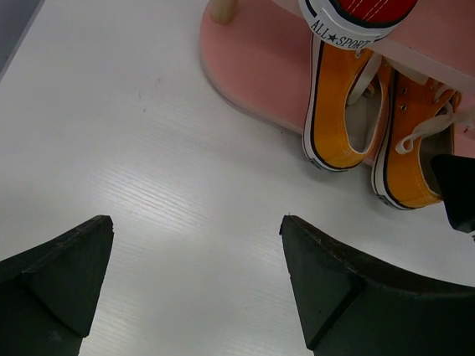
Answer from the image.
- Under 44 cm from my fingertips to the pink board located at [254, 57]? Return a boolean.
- true
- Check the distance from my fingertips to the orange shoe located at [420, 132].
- 26.7 cm
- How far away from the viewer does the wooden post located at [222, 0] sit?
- 33.8 cm
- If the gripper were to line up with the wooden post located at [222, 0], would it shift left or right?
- right
